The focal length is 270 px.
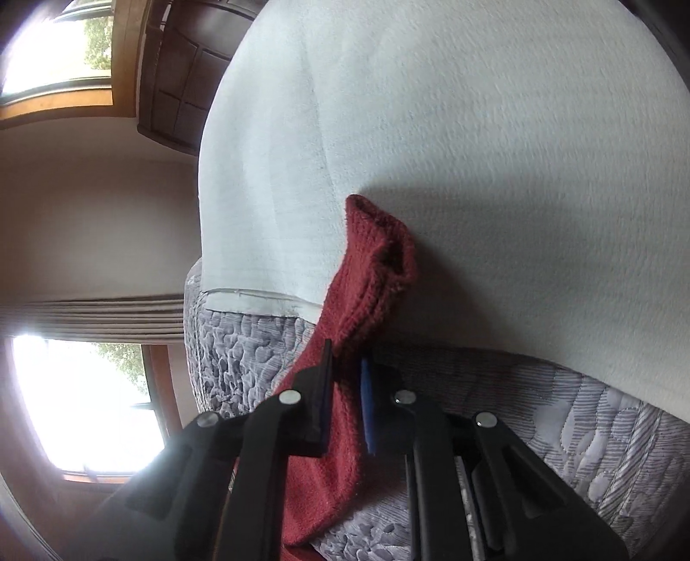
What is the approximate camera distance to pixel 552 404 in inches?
3.28

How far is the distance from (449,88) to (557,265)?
0.087 metres

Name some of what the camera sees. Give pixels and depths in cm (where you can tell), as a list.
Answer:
- white sheet (474, 151): 9.3 cm
- ribbed cuff (375, 258)

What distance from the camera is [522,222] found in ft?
0.300

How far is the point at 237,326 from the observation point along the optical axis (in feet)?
1.056

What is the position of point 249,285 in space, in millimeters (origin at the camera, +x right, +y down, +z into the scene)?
(-116, 3, 304)

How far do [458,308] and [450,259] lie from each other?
24 mm

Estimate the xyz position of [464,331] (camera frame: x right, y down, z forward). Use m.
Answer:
(0.059, 0.024, 0.123)

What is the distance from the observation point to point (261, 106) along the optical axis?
7.53 inches

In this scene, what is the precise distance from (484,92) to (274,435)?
14.0 centimetres

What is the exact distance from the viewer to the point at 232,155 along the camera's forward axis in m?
0.265

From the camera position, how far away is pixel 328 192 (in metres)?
0.168

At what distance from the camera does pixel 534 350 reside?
9.8 cm

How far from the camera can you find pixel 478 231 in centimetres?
10.7

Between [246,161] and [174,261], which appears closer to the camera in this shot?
[246,161]

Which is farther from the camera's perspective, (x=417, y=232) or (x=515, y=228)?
(x=417, y=232)

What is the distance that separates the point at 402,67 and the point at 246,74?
0.204 meters
